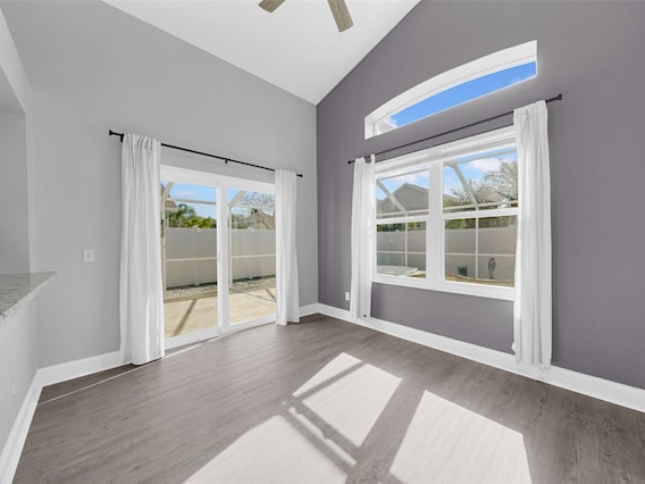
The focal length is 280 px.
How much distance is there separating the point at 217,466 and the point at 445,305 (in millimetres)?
2520

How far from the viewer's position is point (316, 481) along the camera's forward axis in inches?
56.8

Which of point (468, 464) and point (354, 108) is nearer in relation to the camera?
point (468, 464)

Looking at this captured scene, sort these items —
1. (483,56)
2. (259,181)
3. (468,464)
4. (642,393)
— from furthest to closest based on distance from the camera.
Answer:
1. (259,181)
2. (483,56)
3. (642,393)
4. (468,464)

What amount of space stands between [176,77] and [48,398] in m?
3.25

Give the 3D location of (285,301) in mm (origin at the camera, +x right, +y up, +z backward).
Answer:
(-514, -850, -4011)

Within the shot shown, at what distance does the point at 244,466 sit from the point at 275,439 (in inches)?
9.5

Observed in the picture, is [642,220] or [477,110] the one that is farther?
[477,110]

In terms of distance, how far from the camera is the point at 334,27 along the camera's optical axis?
10.8ft

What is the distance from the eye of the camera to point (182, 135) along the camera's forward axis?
3.24 metres

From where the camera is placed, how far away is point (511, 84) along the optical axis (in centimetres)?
256

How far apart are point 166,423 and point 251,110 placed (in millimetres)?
3592

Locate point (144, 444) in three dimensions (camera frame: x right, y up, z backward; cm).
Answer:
(-108, -124, -175)

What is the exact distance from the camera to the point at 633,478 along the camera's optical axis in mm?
1384

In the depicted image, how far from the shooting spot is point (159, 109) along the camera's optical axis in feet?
10.1

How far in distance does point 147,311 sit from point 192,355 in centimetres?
65

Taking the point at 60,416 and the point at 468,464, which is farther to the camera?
the point at 60,416

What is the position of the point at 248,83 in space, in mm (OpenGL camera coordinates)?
(-996, 2152, -3827)

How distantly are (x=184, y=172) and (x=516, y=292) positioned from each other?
364cm

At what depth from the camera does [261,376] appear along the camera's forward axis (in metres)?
2.56

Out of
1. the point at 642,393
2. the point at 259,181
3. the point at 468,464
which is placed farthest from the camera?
the point at 259,181

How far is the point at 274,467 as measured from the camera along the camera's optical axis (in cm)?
154

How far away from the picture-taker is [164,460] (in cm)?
162
